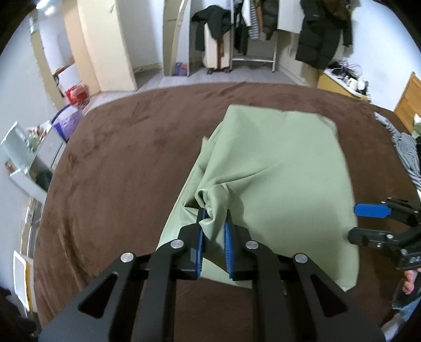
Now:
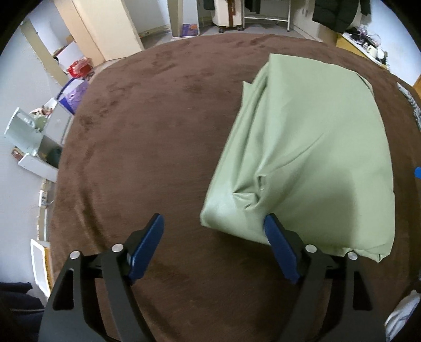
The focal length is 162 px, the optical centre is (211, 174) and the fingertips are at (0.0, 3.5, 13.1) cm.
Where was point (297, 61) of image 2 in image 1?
[255, 111]
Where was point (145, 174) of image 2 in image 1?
[114, 214]
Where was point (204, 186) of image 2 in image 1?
[160, 228]
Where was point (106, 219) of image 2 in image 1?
[81, 244]
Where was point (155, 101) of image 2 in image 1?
[129, 150]
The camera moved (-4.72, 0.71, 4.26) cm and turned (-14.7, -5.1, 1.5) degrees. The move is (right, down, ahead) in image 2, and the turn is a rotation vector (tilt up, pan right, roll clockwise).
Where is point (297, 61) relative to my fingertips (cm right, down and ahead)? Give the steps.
In image 1: (255, 111)
Lens distortion: too large to triangulate
Depth by eye: about 17.1 cm
Right of the camera: about 12.7 cm
Down from the camera: about -16.8 cm
From the fingertips = (right, down, depth) - fingertips = (12.7, -16.8, 17.1) - (0.0, 3.5, 13.1) = (12.7, -20.3, 4.0) cm
Would closing now pinch that exact spot? no
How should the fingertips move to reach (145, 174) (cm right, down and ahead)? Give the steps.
In image 1: (114, 214)
Lens distortion: too large to triangulate
Depth by eye: about 20.4 cm
Right of the camera: about -8.9 cm
Down from the camera: about 0.1 cm
From the fingertips = (right, down, depth) - fingertips = (-8.9, 0.1, 20.4) - (0.0, 3.5, 13.1) = (-8.9, -3.4, 7.3) cm
Would closing now pinch that exact spot? no
